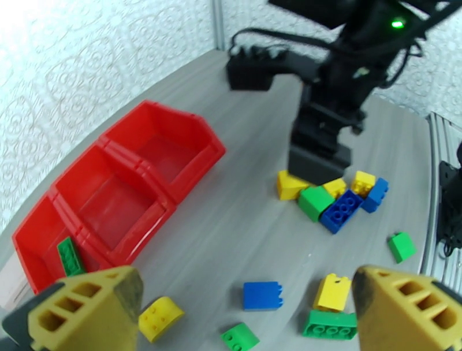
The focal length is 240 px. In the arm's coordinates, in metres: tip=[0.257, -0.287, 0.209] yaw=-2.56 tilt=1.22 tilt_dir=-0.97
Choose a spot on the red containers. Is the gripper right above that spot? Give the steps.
Red containers: at (159, 196)
Where the gripper would land: (249, 325)
Offset right in the picture ≈ -0.115 m
Offset up in the picture ≈ 0.152 m
Picture right, in the arm's axes = (cos(yaw), sin(yaw)) = (cos(-2.56), sin(-2.56)) = (-0.836, -0.549)
Picture up, in the arm's axes = (-sin(yaw), cos(yaw)) = (0.549, -0.836)
Move = offset right × picture right + offset up × picture up = -0.115 × (-0.836, -0.549) + 0.152 × (0.549, -0.836) = (0.180, -0.064) m
Goal = tip + move = (0.257, -0.287) + (0.180, -0.064) = (0.437, -0.351) m
Distance to move = √(0.180² + (-0.064)²) = 0.191 m
Lined up (within 0.02 m)? 0.191 ≥ 0.02, so no
